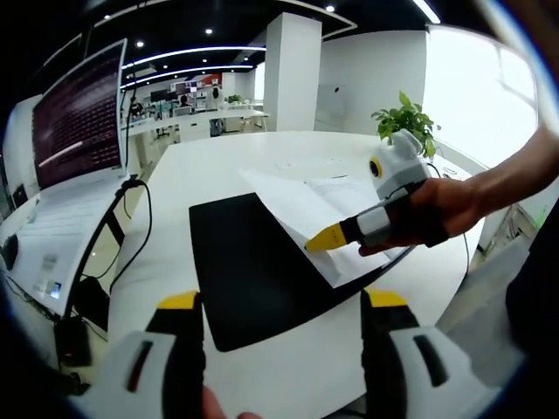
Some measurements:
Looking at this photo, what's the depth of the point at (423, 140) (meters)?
0.66m
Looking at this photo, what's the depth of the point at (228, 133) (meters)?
4.42m
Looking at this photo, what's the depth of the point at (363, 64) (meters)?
2.13m
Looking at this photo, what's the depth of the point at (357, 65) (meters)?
2.23m
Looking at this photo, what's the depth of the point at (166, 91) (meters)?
3.75m
